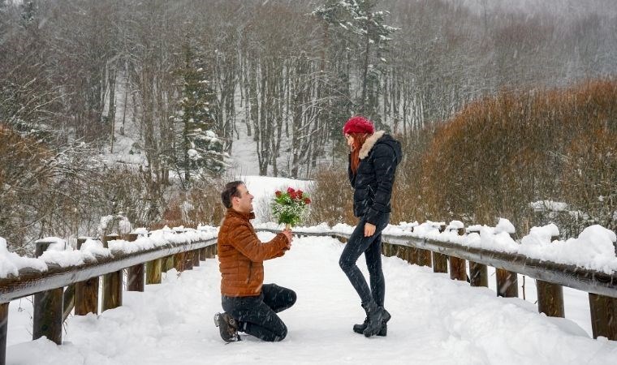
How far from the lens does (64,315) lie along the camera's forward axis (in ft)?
13.8

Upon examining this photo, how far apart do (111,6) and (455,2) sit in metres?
44.0

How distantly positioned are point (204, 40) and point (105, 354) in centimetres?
5453

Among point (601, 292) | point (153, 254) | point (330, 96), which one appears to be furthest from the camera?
point (330, 96)

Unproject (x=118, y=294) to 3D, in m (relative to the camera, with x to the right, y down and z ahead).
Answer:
(-1.82, 1.07, 4.89)

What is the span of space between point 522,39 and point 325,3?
76.8 ft

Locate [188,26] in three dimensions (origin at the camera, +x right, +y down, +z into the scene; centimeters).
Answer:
(-1229, -1604, 5253)

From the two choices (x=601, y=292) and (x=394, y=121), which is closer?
(x=601, y=292)

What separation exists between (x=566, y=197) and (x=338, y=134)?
35209 mm

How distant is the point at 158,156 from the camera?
36.8m

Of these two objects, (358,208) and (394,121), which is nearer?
(358,208)

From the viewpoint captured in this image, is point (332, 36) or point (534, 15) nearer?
point (332, 36)

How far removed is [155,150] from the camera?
37375mm

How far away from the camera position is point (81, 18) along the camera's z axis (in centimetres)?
5453

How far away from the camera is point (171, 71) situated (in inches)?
1815

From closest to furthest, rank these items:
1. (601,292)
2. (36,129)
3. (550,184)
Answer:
1. (601,292)
2. (36,129)
3. (550,184)

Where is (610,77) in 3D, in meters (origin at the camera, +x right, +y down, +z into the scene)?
(16.56, -5.76, 28.03)

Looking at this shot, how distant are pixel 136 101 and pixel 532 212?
118 feet

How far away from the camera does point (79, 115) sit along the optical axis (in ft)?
142

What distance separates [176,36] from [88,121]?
16477 millimetres

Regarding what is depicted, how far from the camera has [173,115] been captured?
4172cm

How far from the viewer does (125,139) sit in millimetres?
53938

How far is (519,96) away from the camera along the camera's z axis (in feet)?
82.4
